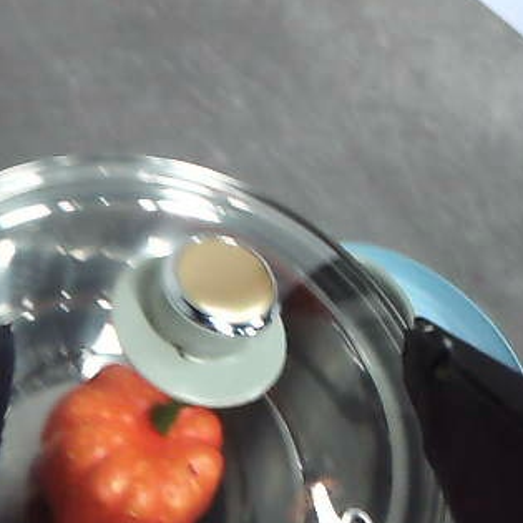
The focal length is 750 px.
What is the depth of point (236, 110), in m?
0.699
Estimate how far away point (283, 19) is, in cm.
86.0
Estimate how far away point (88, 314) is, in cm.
39.5
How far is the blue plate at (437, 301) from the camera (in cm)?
54.9
